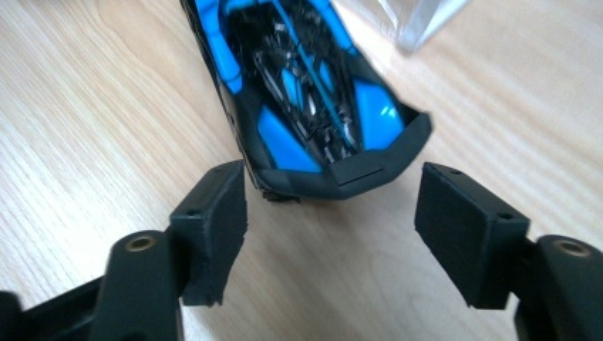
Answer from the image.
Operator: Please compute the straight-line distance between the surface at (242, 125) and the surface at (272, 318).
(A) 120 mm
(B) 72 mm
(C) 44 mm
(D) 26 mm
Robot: (B) 72 mm
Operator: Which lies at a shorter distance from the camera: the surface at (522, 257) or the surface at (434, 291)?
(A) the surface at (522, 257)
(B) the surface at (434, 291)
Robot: (A) the surface at (522, 257)
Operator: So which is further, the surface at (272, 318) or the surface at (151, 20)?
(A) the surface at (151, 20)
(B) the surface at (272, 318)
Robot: (A) the surface at (151, 20)
